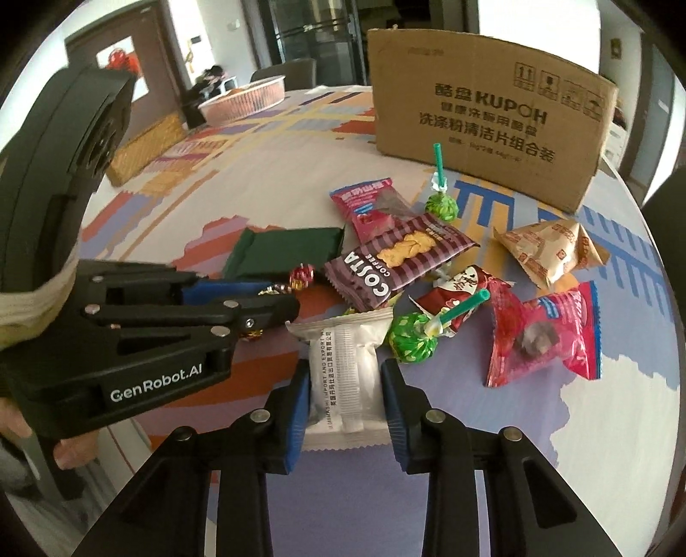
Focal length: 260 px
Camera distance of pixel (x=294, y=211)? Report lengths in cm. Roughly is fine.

The depth is 23 cm.

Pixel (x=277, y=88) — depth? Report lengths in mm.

About 525 mm.

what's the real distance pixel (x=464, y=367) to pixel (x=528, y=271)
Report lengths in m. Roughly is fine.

It's about 0.07 m.

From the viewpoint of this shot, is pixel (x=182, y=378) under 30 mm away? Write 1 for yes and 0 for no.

0

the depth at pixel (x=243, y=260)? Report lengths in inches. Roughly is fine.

The depth is 7 in.

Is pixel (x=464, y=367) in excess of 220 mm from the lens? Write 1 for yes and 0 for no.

0

